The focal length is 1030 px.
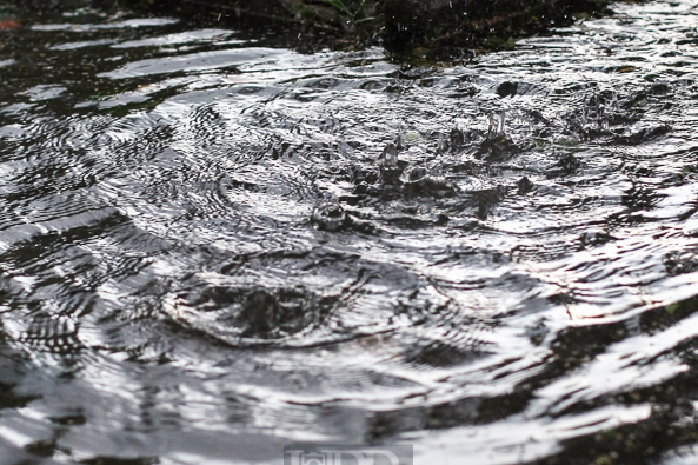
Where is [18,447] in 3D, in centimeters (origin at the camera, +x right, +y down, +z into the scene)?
(-74, 48, 232)

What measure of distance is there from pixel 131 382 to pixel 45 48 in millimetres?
3051

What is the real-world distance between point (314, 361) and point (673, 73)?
2439 millimetres

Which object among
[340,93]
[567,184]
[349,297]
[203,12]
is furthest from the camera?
[203,12]

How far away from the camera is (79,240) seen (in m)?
3.18

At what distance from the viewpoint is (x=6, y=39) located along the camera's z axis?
5275 millimetres

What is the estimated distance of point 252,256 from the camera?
9.83ft

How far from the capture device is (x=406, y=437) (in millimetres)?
2288

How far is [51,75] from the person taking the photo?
4722mm

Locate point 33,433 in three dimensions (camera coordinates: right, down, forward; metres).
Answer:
(-0.72, 0.46, 2.37)

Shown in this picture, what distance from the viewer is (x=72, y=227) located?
327 centimetres

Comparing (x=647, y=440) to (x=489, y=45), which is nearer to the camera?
(x=647, y=440)

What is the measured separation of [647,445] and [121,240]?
1680mm

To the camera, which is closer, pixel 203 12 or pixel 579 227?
pixel 579 227

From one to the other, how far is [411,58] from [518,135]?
1120 mm

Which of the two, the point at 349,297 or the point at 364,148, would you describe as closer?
the point at 349,297

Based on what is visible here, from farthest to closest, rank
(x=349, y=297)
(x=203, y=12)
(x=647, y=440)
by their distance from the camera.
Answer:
(x=203, y=12) → (x=349, y=297) → (x=647, y=440)

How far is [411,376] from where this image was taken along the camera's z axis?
2472 millimetres

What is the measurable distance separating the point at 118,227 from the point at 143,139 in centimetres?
77

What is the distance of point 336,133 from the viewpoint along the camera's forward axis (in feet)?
12.5

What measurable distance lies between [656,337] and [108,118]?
2469 millimetres

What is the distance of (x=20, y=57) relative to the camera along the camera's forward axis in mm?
4997

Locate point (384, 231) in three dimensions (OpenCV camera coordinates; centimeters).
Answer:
(11, 0, 307)
